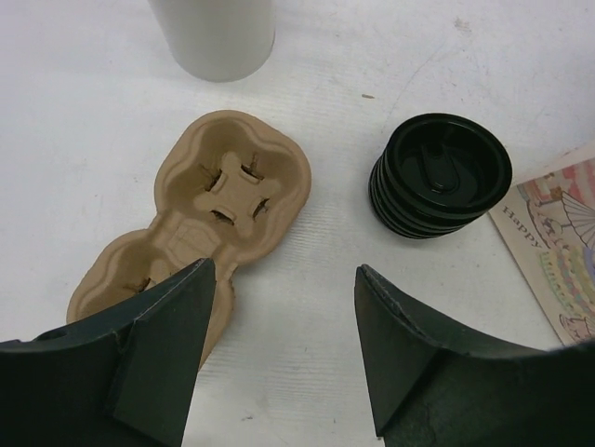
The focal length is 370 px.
The brown pulp cup carrier lies ahead of the gripper tips, along the gripper axis, by 14.7 cm.
Compared with the jaws, the brown pulp cup carrier is off to the left.
